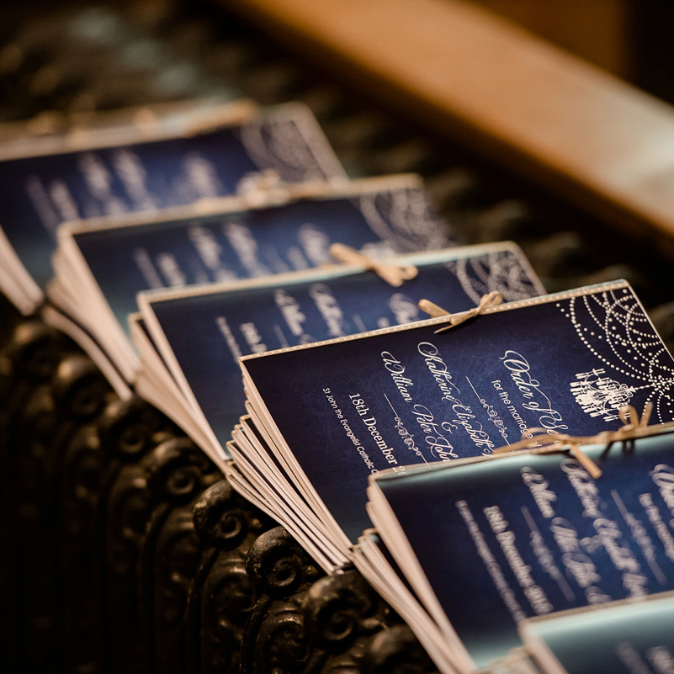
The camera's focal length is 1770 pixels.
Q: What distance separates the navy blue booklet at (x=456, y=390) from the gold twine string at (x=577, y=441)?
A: 8.1 cm
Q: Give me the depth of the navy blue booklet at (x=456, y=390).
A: 87.5 cm
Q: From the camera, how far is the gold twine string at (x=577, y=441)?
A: 81.8 cm
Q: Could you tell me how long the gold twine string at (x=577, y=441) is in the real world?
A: 8.2 cm
